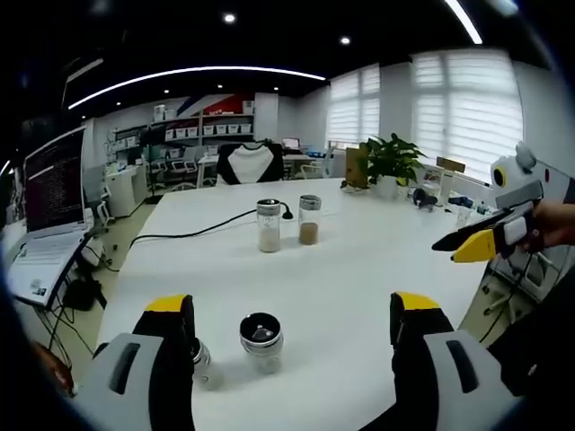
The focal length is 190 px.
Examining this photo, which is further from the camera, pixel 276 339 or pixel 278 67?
pixel 278 67

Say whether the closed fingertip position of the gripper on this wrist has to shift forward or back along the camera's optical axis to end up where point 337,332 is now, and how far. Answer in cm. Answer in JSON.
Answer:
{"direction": "forward", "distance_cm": 11.9}

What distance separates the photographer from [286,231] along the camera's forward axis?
565 millimetres

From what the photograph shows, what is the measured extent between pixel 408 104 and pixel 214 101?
4.545 meters

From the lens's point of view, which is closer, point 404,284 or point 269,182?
point 404,284

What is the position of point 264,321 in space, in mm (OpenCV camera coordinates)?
(-30, 113, 172)

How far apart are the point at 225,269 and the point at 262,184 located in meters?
0.822

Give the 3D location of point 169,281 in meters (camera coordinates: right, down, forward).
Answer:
(-0.260, 0.142, 0.315)

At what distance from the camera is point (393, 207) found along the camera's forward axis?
81.3cm

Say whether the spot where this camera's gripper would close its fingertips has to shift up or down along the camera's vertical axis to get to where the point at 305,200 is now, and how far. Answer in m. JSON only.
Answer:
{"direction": "up", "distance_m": 0.082}

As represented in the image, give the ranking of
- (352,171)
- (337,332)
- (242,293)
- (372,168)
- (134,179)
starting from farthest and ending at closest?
1. (134,179)
2. (352,171)
3. (372,168)
4. (242,293)
5. (337,332)

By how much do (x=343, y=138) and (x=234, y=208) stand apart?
3.467 meters

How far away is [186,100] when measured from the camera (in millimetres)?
3808

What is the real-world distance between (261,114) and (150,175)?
3.240m

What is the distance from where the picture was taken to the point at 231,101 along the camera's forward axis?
4252mm

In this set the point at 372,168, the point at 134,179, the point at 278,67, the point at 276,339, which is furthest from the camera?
the point at 278,67

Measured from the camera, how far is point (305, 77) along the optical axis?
4032 millimetres

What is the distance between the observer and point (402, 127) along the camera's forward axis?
88.03 inches

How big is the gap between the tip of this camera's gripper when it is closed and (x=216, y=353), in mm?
192

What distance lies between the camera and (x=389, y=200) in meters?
0.927

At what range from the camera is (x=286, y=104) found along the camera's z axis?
487.6 cm

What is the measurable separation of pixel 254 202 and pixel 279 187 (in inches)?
12.03

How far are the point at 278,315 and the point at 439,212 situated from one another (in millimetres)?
966

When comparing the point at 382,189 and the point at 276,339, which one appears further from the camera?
the point at 382,189

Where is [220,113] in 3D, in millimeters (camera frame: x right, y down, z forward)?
(-1896, -2593, 4153)

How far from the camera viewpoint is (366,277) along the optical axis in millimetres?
366

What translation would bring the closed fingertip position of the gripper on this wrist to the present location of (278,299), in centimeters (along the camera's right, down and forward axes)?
(-2.5, 10.2, 18.7)
